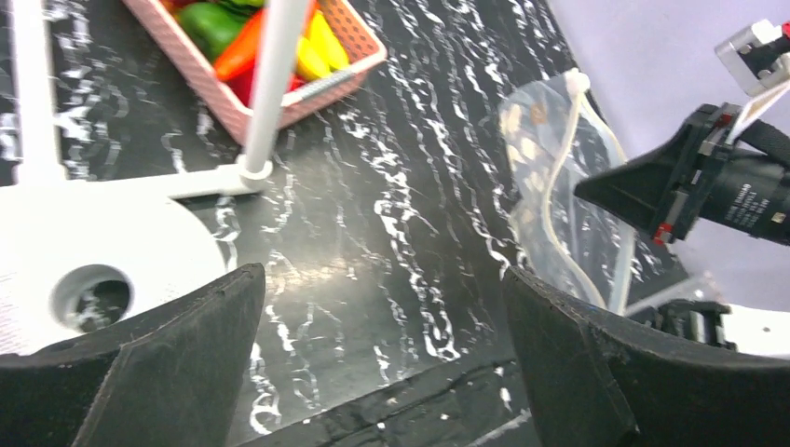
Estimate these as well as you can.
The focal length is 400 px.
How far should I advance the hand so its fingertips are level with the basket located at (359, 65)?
Looks like 37 cm.
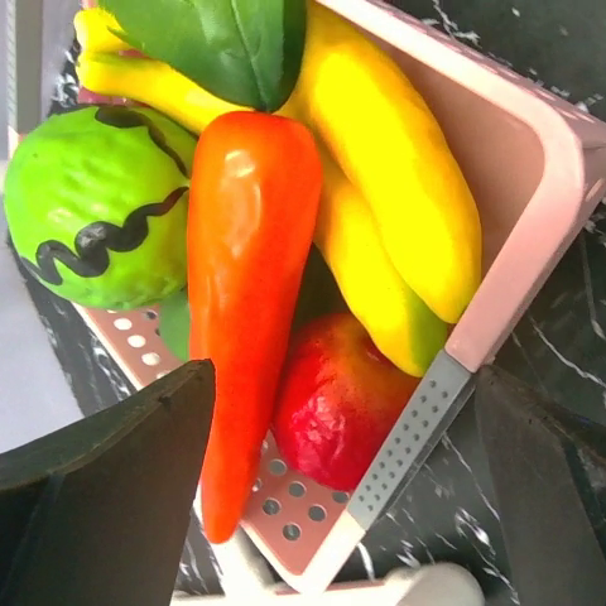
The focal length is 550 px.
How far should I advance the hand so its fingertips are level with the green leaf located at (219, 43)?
Looks like 8 cm.
